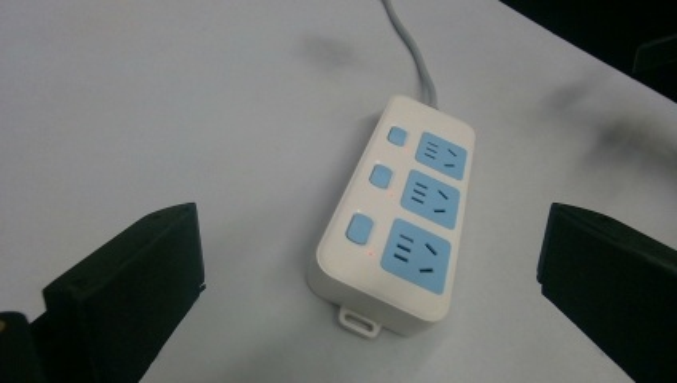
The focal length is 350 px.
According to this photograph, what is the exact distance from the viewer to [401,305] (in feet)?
0.525

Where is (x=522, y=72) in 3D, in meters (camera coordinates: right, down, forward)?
(0.223, -0.142, 0.412)

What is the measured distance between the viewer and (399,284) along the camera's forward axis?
0.166 metres

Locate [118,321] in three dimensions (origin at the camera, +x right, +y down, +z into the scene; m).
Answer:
(-0.037, 0.022, 0.058)

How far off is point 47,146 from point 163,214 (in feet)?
0.584

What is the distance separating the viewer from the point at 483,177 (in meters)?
0.273

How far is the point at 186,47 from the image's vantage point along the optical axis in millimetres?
284

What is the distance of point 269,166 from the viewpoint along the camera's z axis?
227mm

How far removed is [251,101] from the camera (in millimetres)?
262

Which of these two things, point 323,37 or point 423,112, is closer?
point 423,112

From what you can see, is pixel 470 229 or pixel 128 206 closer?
pixel 128 206

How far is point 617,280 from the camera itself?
68 mm

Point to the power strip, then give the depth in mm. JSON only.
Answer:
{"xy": [399, 219], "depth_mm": 191}

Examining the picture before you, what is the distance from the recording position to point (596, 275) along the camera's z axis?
72mm

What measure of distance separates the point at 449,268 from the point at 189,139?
17.8cm

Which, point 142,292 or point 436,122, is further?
point 436,122

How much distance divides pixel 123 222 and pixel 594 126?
0.445 metres

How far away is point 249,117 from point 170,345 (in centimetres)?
15.8
